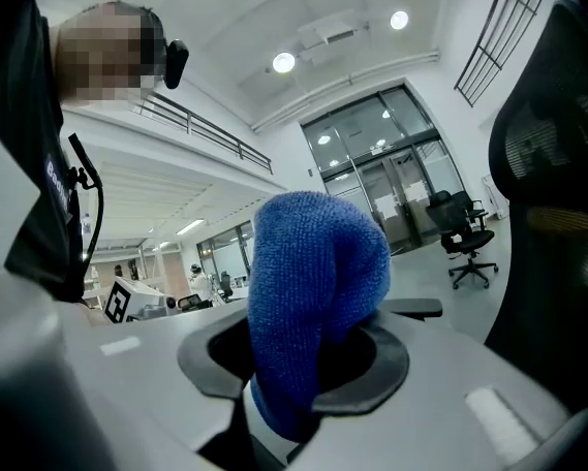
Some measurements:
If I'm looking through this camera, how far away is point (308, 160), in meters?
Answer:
3.92
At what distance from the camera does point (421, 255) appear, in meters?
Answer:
2.77
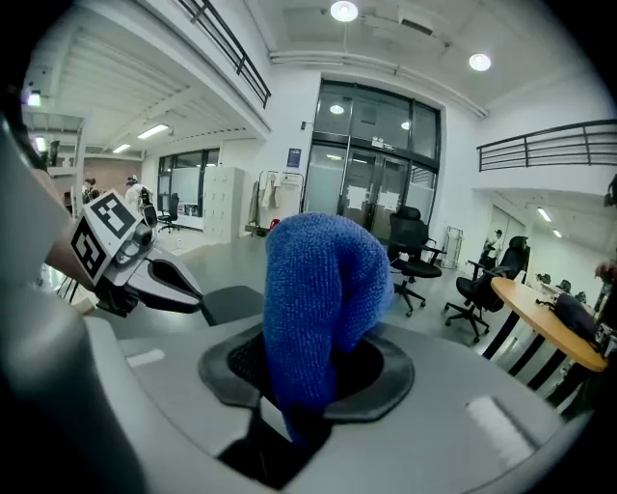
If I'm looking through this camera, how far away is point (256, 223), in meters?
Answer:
3.48
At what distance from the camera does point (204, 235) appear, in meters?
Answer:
3.43
